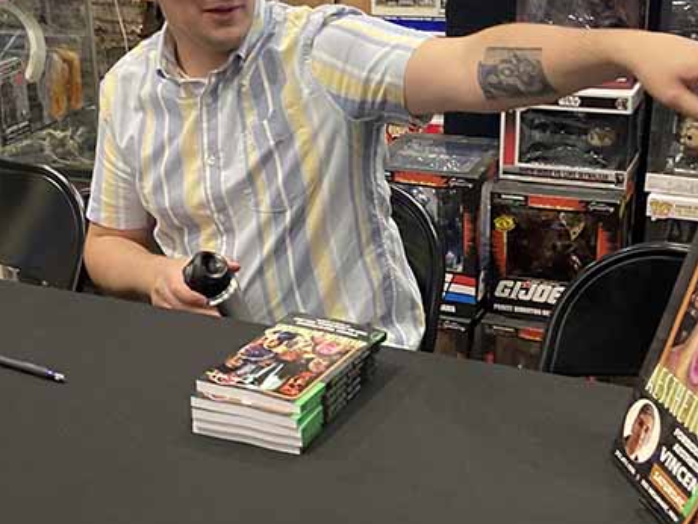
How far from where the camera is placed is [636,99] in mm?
2730

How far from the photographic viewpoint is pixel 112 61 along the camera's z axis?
13.5 ft

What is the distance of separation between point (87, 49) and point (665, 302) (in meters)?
2.70

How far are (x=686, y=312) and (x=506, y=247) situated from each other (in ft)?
5.99

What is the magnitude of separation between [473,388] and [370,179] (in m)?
0.64

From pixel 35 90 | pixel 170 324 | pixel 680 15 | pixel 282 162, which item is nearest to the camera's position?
pixel 170 324

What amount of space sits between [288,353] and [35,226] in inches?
39.0

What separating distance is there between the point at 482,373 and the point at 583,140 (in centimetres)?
155

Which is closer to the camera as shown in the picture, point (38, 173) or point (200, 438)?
point (200, 438)

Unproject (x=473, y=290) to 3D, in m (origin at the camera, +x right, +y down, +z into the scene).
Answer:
(0.33, 0.07, 2.90)

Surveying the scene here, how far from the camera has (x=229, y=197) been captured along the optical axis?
1.86 meters

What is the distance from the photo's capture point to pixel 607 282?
164cm

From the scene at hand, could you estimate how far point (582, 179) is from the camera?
2.78 m

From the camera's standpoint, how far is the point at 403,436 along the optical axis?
48.1 inches

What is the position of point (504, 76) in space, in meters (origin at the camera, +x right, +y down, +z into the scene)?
(0.22, -0.27, 1.58)

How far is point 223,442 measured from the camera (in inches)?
48.3

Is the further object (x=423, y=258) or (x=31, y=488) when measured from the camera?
(x=423, y=258)

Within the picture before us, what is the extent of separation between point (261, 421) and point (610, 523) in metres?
0.39

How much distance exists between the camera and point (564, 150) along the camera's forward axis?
9.21ft

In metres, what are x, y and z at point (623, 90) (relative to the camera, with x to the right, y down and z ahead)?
(0.66, -0.42, 2.67)

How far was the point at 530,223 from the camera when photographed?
2.84 metres

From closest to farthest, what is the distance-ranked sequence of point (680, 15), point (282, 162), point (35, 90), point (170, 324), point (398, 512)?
point (398, 512), point (170, 324), point (282, 162), point (680, 15), point (35, 90)
